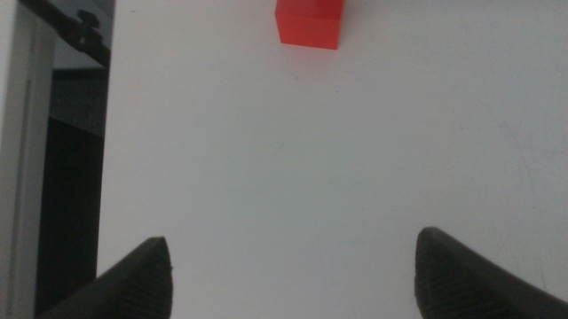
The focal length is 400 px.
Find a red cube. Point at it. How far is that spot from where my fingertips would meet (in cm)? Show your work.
Where the fingertips would meet: pixel (301, 257), depth ≈ 11.9 cm
Red cube: pixel (308, 18), depth ≈ 30.3 cm
Ahead = object depth - fingertip depth = 30.3 - 11.9 = 18.4 cm
Right of the fingertips ≈ 1.1 cm
Down from the fingertips ≈ -13.7 cm
Distance = sqrt(ahead^2 + right^2 + down^2) = sqrt(18.4^2 + 1.1^2 + (-13.7)^2) = 23.0 cm
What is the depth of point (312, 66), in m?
0.344
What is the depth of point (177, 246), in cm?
33.4
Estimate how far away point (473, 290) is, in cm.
8.6
